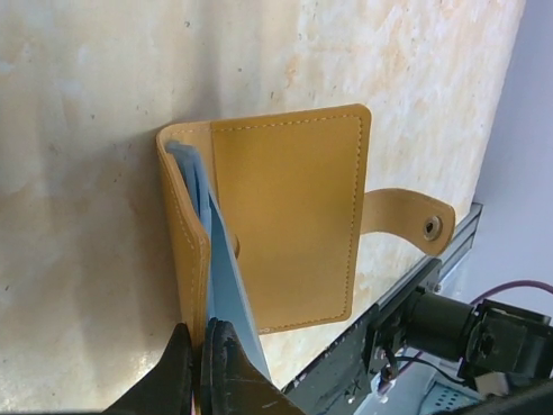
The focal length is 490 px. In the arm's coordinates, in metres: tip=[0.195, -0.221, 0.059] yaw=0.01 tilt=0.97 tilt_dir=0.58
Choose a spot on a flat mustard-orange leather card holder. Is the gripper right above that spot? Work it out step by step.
Flat mustard-orange leather card holder: at (284, 215)
Spot straight below the gripper: (103, 289)
Offset right in the image ~ 0.078 m
Offset up in the image ~ 0.015 m
Image right, in the arm's axes = (cos(yaw), sin(yaw)) = (cos(0.01), sin(0.01)) = (1.000, 0.010)
Image up, in the arm's axes = (-sin(yaw), cos(yaw)) = (-0.010, 1.000)
Move = offset right * image right + offset up * image up = 0.078 * (1.000, 0.010) + 0.015 * (-0.010, 1.000) = (0.078, 0.016) m
Target = tip + move = (0.195, -0.221) + (0.078, 0.016) = (0.273, -0.205) m
Length of the move = sqrt(0.078**2 + 0.016**2) = 0.080 m
Lined up (within 0.02 m)? 0.080 >= 0.02, so no
